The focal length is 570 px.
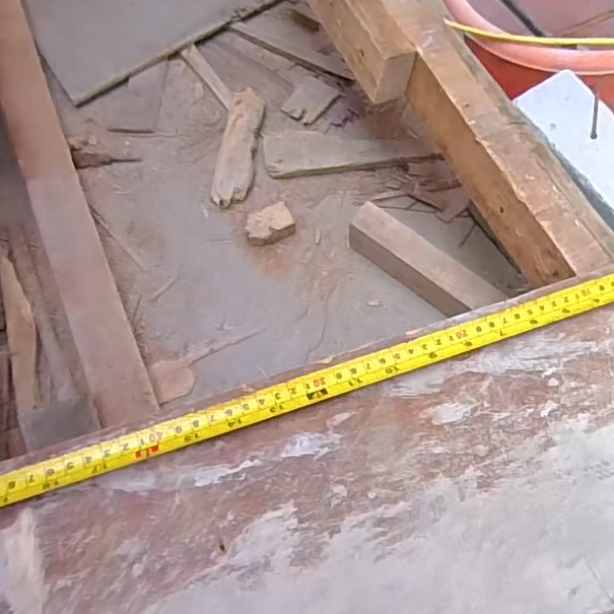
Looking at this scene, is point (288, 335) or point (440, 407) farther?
point (288, 335)

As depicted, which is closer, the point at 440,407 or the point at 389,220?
the point at 440,407

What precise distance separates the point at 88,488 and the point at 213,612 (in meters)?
0.10

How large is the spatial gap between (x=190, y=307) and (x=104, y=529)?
1.284 feet

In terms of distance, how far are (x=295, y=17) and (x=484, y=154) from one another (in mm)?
468

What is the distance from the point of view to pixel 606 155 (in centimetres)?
48.8

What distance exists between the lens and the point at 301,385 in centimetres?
35.4

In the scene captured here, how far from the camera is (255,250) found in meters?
0.70

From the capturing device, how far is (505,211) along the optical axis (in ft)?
1.53

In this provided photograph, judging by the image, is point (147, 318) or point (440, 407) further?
point (147, 318)

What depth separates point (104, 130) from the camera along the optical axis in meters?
0.76

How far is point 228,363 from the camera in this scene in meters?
0.66

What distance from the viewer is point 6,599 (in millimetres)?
301

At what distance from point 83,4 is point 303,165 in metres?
0.41

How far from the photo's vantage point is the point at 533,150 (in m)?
0.47

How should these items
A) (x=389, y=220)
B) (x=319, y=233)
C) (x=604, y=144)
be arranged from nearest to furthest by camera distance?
(x=604, y=144), (x=389, y=220), (x=319, y=233)

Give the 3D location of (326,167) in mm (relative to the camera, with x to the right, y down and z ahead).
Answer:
(25, -177, 726)

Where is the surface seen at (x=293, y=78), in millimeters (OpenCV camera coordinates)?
(-17, -311, 778)

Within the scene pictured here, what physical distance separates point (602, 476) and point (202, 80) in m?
0.68

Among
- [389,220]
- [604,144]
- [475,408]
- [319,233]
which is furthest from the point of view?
[319,233]

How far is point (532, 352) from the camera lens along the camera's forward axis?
0.37 metres

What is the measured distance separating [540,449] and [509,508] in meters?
0.04

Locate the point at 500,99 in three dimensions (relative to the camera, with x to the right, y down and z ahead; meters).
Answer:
(0.172, -0.183, 0.492)
